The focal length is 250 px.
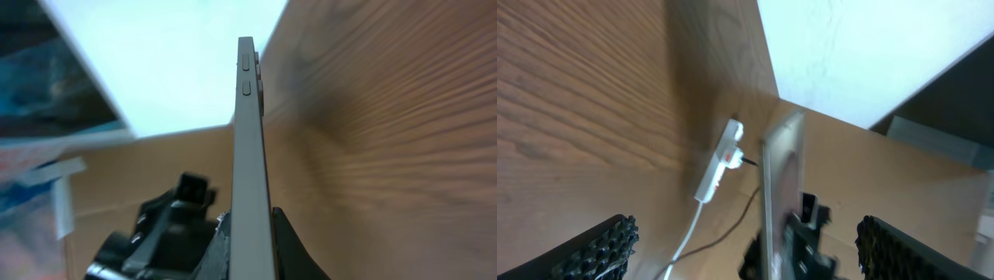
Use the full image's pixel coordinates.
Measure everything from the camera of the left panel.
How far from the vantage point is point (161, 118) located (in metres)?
0.804

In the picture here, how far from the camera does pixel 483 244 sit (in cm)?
20.0

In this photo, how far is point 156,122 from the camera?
2.733ft

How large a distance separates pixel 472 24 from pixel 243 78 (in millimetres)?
185

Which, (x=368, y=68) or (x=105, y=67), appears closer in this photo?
(x=368, y=68)

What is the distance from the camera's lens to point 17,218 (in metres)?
0.760

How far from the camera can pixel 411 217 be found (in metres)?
0.259

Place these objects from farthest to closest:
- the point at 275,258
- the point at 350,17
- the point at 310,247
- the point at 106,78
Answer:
the point at 106,78 → the point at 310,247 → the point at 350,17 → the point at 275,258

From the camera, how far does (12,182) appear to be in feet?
2.559

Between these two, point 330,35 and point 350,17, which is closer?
point 350,17

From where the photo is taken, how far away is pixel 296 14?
410 millimetres

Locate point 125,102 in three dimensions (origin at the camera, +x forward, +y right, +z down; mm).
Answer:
(662, -318, -94)

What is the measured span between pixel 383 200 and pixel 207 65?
0.435m

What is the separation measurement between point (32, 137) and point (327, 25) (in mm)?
970

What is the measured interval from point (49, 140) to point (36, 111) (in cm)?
20.4

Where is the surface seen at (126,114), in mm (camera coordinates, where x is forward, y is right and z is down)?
(731, -349, -70)

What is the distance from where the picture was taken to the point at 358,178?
0.328 meters
